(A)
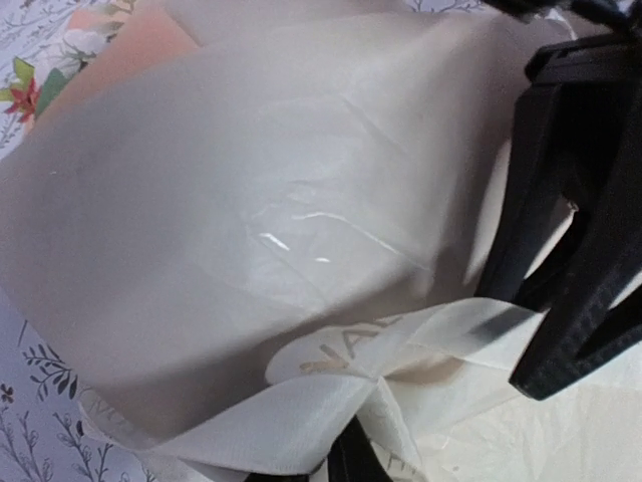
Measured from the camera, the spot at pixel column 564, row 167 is three inches away.
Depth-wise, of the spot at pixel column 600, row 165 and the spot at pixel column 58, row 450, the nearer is the spot at pixel column 600, row 165.
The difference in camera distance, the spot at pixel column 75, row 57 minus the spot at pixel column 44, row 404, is two inches.
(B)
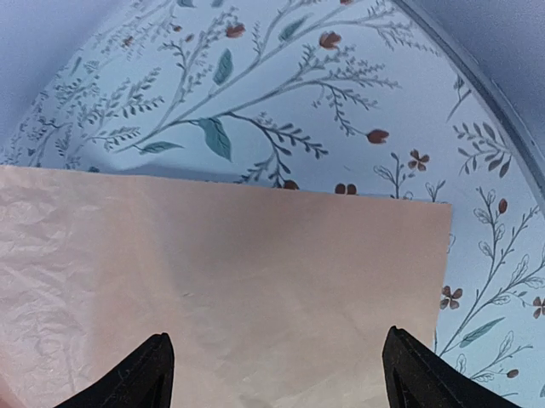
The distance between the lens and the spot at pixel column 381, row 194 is six inches.
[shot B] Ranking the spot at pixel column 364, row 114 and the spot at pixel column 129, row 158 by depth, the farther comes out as the spot at pixel column 129, row 158.
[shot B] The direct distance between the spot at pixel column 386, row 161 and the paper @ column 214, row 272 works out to five inches.
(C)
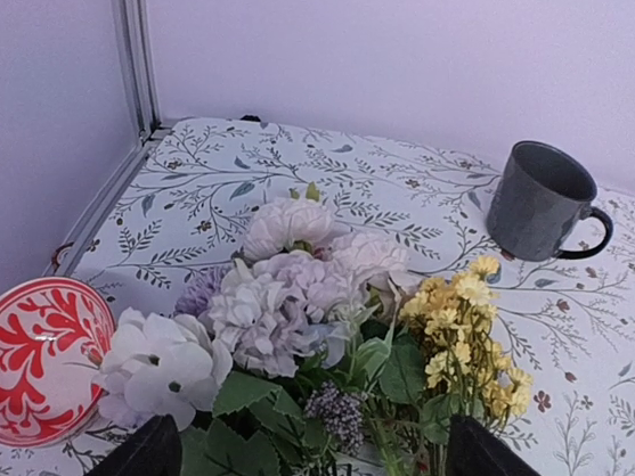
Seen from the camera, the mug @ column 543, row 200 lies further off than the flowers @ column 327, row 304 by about five inches.
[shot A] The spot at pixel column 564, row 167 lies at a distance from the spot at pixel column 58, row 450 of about ten inches.
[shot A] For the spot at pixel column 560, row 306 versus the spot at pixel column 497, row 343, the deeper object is the spot at pixel column 497, row 343.
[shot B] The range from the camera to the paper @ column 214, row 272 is seven inches.
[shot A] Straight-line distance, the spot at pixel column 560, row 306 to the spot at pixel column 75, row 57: eleven inches.
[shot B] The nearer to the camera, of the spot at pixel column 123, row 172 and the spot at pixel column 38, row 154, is the spot at pixel column 123, row 172.
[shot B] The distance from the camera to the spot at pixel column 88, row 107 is nine inches.
